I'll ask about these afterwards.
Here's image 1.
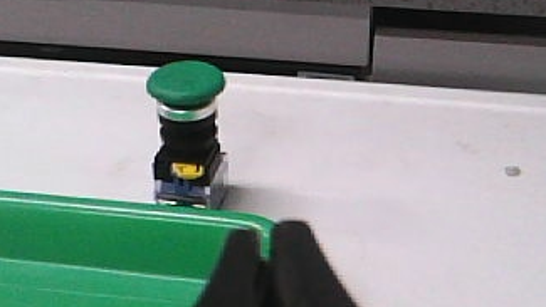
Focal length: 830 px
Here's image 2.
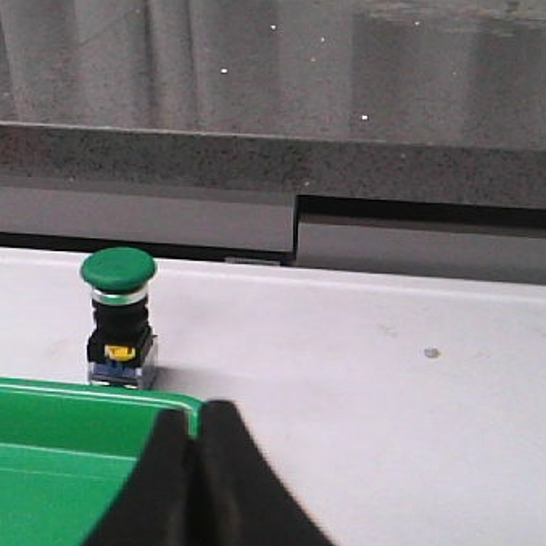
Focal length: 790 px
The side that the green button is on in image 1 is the left.
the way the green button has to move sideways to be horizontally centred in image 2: right.
